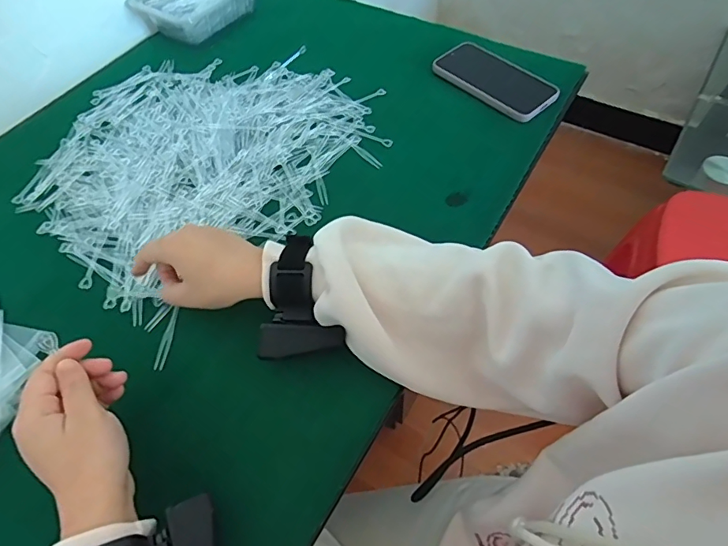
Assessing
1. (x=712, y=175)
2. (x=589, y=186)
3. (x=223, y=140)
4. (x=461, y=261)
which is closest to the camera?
(x=461, y=261)

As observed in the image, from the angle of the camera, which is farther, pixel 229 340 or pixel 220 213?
pixel 220 213

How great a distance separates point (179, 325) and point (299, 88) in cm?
35.2

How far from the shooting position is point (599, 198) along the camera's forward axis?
1.47 meters

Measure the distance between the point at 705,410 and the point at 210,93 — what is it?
60.9 cm

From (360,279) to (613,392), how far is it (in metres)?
0.19

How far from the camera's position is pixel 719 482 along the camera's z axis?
229 mm

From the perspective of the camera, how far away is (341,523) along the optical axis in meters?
0.55

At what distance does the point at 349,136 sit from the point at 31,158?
0.39 metres

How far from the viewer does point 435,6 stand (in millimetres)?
1495

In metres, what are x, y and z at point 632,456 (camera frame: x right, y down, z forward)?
(0.158, 0.107, 0.292)

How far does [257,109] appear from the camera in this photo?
1.959 feet

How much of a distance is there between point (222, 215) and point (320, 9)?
40.4 centimetres

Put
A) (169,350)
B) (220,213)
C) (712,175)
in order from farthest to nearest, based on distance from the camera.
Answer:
1. (712,175)
2. (220,213)
3. (169,350)

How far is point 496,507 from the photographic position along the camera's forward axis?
0.43m

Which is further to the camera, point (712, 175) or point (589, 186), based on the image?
point (589, 186)

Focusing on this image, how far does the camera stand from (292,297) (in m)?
0.40

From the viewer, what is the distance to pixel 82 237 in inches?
19.86

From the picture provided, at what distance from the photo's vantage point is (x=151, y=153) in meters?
0.56

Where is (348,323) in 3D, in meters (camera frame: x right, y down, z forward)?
(-0.013, 0.039, 0.381)

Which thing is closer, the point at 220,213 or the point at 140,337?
the point at 140,337

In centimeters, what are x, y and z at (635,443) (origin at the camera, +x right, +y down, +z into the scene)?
(15.8, 9.8, 28.9)

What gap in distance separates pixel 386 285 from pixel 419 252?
0.161 ft
